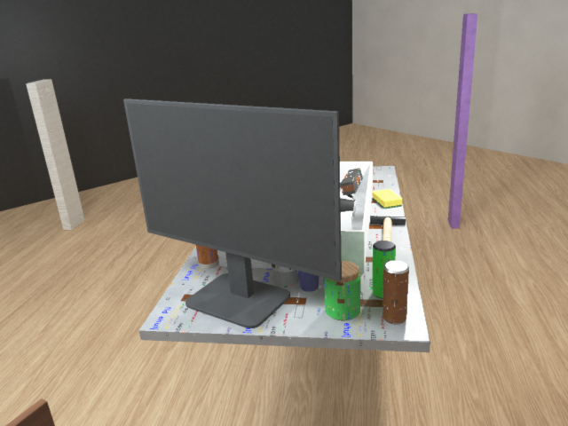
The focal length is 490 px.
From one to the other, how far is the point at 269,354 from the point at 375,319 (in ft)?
3.251

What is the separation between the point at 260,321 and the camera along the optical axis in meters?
1.102

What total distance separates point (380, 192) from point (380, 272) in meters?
0.651

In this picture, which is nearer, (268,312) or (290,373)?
(268,312)

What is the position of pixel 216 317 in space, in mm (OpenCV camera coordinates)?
(-158, 242, 1141)

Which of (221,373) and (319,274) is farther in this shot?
(221,373)

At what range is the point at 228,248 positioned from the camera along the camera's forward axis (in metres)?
1.152

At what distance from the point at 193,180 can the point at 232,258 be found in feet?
0.679

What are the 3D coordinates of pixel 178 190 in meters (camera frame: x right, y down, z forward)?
(-0.251, -0.054, 1.173)

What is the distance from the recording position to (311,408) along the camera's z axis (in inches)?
67.43

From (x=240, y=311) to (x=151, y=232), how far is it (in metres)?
0.338

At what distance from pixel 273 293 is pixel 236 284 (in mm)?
94

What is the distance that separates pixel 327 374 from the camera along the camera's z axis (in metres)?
1.869

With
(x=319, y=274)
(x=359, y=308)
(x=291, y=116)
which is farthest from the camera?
(x=359, y=308)

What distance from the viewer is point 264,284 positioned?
4.099 ft

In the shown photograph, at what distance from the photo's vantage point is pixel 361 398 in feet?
5.712

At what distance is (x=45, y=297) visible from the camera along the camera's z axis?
251.3 centimetres

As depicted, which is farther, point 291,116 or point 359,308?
point 359,308

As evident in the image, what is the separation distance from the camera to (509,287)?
7.697 feet

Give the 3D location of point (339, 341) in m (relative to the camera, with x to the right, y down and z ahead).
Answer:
(0.119, 0.274, 1.050)

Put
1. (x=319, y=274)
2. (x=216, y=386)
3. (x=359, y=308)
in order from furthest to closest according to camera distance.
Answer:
(x=216, y=386) > (x=359, y=308) > (x=319, y=274)

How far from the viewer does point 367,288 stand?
122.0 cm

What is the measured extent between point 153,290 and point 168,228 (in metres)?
1.371
